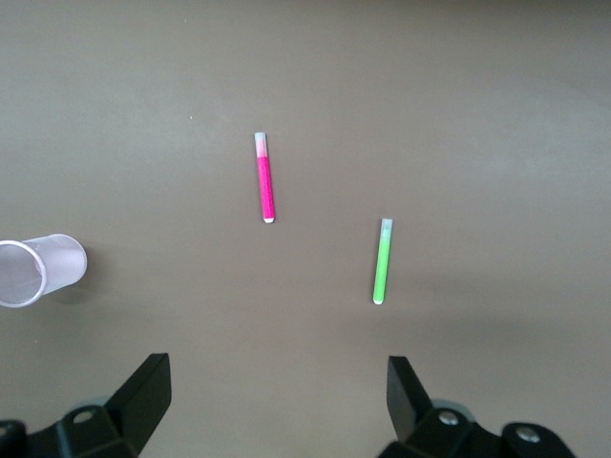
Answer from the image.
Along the camera's viewing axis, point (440, 182) is fifty-five centimetres out.
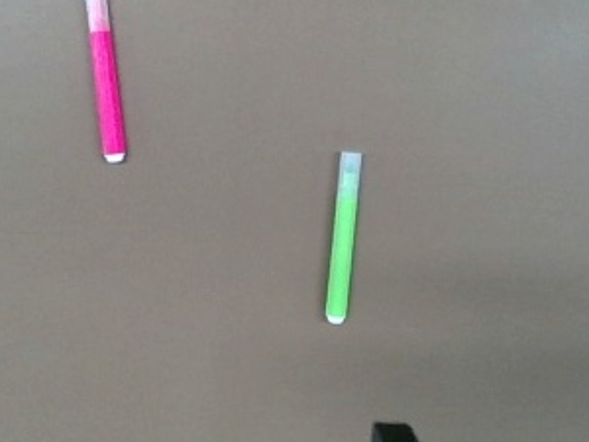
Along the camera's viewing axis, point (470, 110) is fifty-eight centimetres out.
